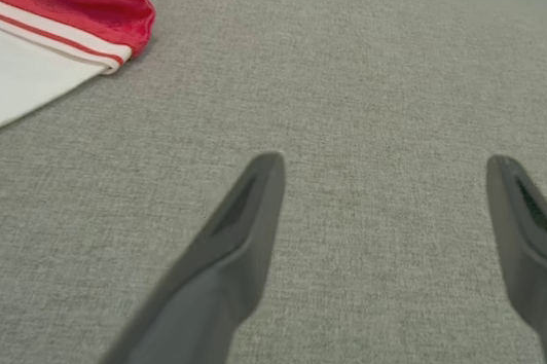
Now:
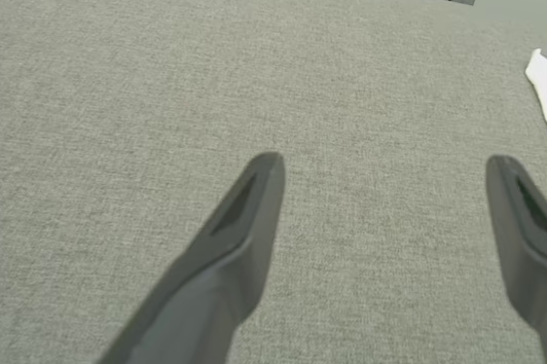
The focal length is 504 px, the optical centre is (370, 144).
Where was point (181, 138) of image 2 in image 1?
[194, 152]
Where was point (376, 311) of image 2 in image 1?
[428, 361]
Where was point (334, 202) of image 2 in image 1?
[372, 226]
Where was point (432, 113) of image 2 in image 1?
[472, 117]
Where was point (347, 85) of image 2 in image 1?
[376, 86]
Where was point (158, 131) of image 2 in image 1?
[168, 144]
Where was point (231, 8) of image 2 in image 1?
out of view
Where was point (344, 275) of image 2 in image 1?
[389, 317]
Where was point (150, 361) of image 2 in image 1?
on the gripper
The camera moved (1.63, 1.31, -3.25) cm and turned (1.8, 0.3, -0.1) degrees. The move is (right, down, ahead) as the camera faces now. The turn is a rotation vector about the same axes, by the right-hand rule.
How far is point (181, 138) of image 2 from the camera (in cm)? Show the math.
In image 1: (194, 152)
Lens distortion: small
With the camera's turn undone = (194, 152) rotated by (-1.8, -0.3, 0.1) degrees = (191, 168)
Shift in y = 168 − 138 = 30 px
Pixels from centre = 168 − 144 = 24 px
Depth = (focal length × move down − pixels from centre × move ahead) / shift = (504 × 1.31 − 24 × (-3.25)) / 30 = (660.24 − (-78)) / 30 = 738.24 / 30 = 24.6 cm
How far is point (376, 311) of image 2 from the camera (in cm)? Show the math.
In image 1: (428, 361)
Lens distortion: small
With the camera's turn undone = (428, 361) rotated by (-1.8, -0.3, 0.1) degrees = (426, 380)
Shift in y = 380 − 311 = 69 px
Pixels from centre = 380 − 144 = 236 px
Depth = (focal length × move down − pixels from centre × move ahead) / shift = (504 × 1.31 − 236 × (-3.25)) / 69 = (660.24 − (-767)) / 69 = 1427.24 / 69 = 20.7 cm
